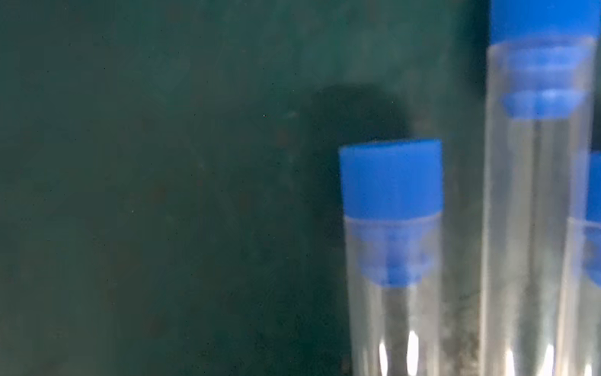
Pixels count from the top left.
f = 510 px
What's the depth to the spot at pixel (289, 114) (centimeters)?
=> 8
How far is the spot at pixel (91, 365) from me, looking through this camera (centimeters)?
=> 8
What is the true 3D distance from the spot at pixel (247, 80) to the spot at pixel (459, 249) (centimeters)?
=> 4
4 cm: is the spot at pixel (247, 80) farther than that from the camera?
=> Yes.
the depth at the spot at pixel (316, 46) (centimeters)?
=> 8
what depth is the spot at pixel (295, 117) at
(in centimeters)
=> 8
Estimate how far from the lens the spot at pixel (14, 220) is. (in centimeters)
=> 8
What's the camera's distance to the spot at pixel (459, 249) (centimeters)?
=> 8
